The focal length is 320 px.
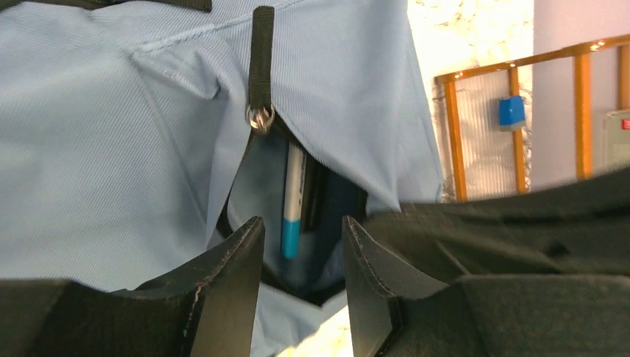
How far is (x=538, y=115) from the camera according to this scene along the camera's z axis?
59.9cm

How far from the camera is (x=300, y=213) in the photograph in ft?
0.807

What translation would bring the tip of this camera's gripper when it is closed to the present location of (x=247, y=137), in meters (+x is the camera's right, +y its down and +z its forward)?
(-0.027, -0.040, 0.007)

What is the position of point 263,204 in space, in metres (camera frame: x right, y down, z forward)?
(-0.041, 0.016, 0.240)

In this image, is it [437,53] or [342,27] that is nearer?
[342,27]

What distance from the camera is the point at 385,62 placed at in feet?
0.614

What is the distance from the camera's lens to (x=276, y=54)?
0.168 metres

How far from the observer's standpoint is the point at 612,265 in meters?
0.113

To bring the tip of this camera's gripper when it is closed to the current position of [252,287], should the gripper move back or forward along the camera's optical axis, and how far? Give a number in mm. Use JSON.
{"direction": "back", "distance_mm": 29}

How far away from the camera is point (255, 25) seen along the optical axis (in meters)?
0.161

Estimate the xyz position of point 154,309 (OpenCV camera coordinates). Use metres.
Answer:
(-0.024, 0.019, 0.047)

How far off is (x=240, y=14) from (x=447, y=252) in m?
0.160

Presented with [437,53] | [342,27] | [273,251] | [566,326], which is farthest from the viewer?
[437,53]

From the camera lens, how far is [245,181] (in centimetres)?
22.6

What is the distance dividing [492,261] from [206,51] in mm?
167

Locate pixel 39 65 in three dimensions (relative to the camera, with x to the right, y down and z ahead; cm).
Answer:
(-12.1, -5.0, 13.8)

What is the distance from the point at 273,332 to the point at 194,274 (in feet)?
0.655

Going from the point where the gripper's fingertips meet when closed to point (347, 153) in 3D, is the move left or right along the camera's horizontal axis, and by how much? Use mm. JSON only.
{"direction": "right", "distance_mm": 22}

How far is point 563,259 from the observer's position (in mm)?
124

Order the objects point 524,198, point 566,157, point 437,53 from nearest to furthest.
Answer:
1. point 524,198
2. point 437,53
3. point 566,157

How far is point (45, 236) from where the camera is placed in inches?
6.66

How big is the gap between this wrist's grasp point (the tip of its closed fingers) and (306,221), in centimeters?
10.8

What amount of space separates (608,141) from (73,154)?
1.793 feet

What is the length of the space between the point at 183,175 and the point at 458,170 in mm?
420

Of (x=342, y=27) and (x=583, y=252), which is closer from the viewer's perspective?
(x=583, y=252)

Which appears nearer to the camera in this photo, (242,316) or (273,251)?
(242,316)

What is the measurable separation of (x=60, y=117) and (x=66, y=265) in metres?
0.087
